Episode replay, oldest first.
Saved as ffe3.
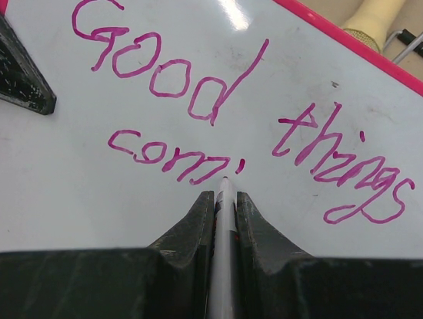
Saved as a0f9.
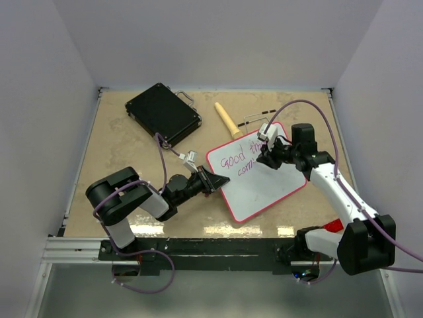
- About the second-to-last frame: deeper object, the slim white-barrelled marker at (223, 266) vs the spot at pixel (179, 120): the spot at pixel (179, 120)
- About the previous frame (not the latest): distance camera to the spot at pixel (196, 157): 6.8 in
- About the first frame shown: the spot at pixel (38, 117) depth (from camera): 7.2 in
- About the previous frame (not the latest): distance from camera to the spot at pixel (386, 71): 5.5 in
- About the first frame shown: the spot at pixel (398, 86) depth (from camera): 5.6 in
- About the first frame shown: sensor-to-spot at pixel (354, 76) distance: 5.6 in
